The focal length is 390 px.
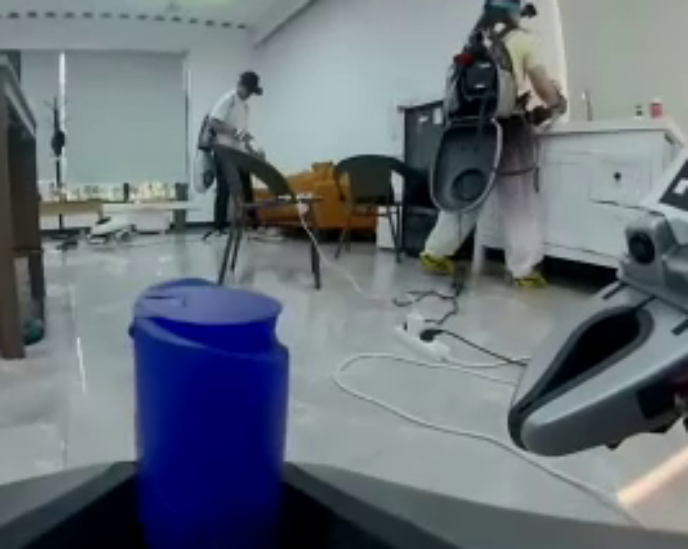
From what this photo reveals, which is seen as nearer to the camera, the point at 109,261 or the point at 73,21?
the point at 109,261

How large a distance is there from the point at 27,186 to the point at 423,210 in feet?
8.028

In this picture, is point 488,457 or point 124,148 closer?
point 488,457

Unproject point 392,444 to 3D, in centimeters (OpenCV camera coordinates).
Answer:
(9.2, 28.1, 64.8)

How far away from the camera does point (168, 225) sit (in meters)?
4.831

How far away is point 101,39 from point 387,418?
5.608 metres

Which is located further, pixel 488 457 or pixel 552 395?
pixel 488 457

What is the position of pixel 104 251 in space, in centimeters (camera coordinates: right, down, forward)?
(-193.2, -20.2, 276.1)

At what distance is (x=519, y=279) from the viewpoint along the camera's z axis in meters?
2.080

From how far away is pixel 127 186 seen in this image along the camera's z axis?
4621 millimetres

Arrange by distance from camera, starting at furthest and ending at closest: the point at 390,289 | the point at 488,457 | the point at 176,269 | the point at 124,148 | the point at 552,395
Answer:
1. the point at 124,148
2. the point at 176,269
3. the point at 390,289
4. the point at 488,457
5. the point at 552,395

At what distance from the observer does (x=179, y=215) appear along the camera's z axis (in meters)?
4.893

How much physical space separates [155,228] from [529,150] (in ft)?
14.296

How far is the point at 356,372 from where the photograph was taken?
3.029 ft

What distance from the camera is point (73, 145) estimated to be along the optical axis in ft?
13.353

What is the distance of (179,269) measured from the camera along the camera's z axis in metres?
2.116

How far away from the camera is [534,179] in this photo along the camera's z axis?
6.610 feet

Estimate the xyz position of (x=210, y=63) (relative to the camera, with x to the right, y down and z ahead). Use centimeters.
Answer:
(-171.0, -303.6, 488.9)

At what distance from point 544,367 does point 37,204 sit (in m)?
1.721

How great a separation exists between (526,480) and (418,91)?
3215mm

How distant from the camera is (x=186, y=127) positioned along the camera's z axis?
4923 mm

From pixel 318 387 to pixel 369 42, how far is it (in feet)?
12.087

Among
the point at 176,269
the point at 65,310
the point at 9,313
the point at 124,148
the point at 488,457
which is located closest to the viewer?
the point at 488,457
